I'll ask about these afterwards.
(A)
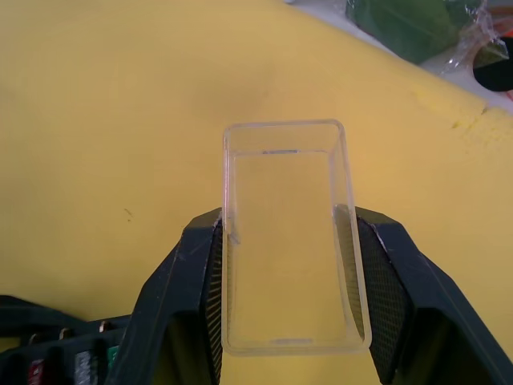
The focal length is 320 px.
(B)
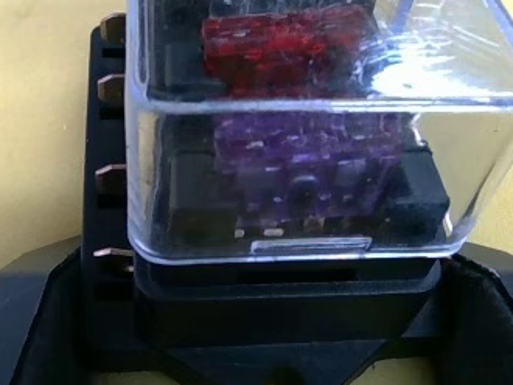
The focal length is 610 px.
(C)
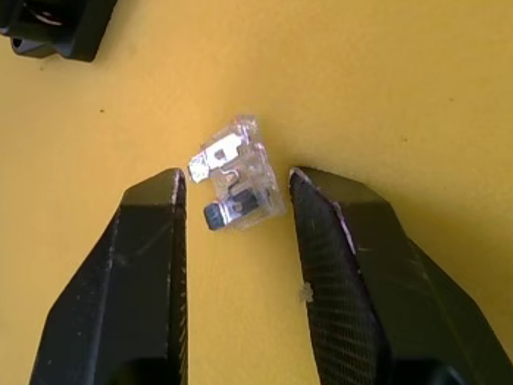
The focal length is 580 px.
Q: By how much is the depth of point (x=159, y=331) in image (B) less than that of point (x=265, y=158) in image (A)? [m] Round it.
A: 0.04 meters
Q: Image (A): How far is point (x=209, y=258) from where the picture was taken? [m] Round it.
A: ~0.07 meters
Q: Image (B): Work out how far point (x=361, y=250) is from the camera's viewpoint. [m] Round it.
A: ~0.07 meters
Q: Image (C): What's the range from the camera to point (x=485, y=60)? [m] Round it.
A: ~0.08 meters
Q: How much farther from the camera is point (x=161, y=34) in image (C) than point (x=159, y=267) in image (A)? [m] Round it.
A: 0.05 meters
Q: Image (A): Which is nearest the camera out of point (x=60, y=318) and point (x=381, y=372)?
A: point (x=381, y=372)
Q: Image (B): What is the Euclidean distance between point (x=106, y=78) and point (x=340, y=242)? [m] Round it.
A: ~0.05 meters
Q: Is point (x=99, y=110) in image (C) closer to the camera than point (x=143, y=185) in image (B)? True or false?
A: false
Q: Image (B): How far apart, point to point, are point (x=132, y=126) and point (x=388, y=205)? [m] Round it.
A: ~0.03 meters
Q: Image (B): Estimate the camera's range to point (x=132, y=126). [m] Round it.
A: ~0.06 meters
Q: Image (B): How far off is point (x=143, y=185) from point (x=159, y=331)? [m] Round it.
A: ~0.02 meters
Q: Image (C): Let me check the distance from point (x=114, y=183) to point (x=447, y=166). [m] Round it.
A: ~0.08 meters
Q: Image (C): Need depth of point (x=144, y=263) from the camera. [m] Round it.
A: ~0.07 meters
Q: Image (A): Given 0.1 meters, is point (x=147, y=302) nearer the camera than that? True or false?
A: true
